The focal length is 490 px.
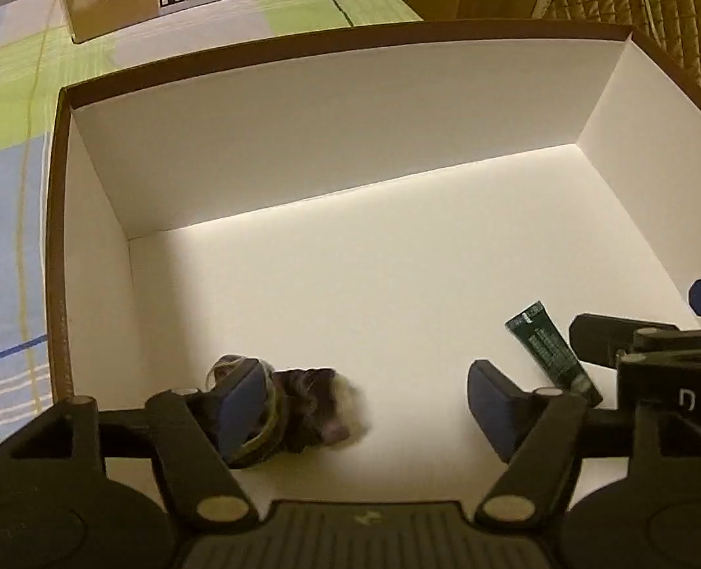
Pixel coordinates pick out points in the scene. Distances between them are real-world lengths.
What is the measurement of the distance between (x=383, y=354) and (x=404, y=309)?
30mm

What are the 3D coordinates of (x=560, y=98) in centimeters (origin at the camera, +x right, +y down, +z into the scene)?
(14.6, -12.7, 29.9)

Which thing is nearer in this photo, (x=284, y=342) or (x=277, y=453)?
(x=277, y=453)

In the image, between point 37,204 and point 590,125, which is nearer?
point 37,204

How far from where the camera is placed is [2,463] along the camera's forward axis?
62mm

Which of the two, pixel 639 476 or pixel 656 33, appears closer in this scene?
pixel 639 476

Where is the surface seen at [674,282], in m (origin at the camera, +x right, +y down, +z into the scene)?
(0.234, 0.002, 0.299)

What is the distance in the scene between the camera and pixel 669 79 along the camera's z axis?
25.1 centimetres

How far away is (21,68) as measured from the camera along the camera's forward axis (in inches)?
13.99

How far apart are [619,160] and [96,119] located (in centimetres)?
34.6

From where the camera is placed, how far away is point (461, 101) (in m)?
0.28

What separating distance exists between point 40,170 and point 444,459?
32.9 cm

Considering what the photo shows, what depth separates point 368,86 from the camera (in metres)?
0.24

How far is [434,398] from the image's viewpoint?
0.25 metres

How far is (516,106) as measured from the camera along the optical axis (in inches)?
11.53

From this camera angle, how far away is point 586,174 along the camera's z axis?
34.3 centimetres

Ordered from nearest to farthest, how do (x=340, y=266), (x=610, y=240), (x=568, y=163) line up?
(x=340, y=266) < (x=610, y=240) < (x=568, y=163)

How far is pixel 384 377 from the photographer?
0.25 metres

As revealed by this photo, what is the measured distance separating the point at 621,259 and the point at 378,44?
22.1cm

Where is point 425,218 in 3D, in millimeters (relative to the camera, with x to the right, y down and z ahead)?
(48, -42, 306)

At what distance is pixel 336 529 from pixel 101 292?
0.17 metres

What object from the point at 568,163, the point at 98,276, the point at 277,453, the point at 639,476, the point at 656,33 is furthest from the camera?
the point at 656,33

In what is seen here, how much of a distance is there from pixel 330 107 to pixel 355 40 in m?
0.04
